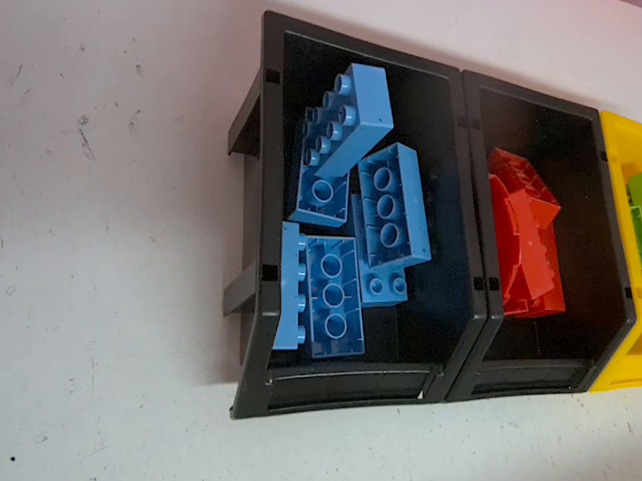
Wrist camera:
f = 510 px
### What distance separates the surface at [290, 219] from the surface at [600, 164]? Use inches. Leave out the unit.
8.3

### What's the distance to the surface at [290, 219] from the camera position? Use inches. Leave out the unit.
11.8

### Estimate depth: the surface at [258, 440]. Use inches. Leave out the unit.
10.9

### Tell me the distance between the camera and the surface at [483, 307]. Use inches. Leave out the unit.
10.0

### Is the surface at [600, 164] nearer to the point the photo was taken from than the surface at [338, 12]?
yes

